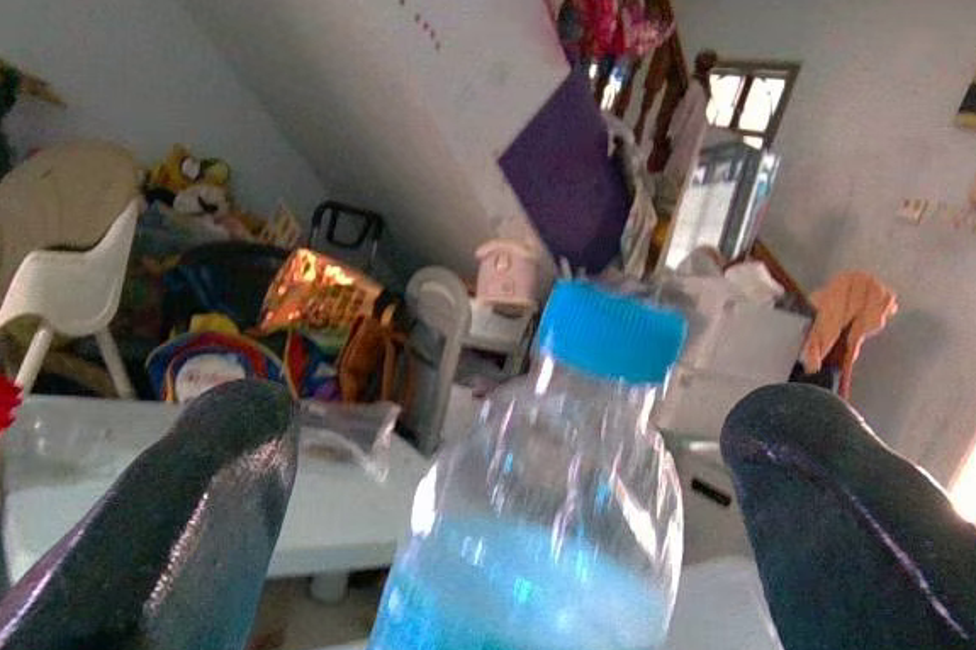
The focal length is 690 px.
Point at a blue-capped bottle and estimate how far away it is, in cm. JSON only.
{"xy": [528, 603], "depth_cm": 12.7}
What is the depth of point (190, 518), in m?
0.07
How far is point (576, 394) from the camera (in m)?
0.13
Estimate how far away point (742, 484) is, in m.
0.10
